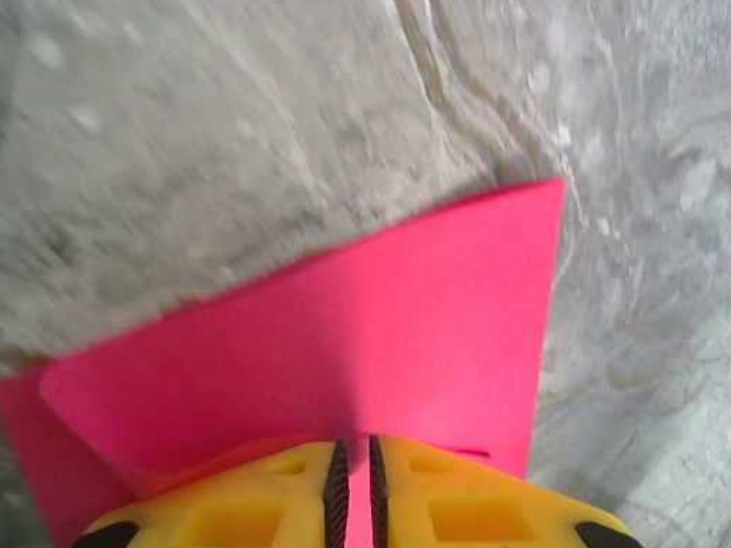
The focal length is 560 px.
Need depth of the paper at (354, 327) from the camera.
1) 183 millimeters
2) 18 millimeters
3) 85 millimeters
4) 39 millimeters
3
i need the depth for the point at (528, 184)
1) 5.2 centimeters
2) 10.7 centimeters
2
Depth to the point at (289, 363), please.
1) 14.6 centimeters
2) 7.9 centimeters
2
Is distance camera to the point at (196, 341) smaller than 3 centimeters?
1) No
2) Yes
1
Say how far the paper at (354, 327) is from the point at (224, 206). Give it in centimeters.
2.9 centimeters.
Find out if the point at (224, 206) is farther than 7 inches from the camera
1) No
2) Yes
1
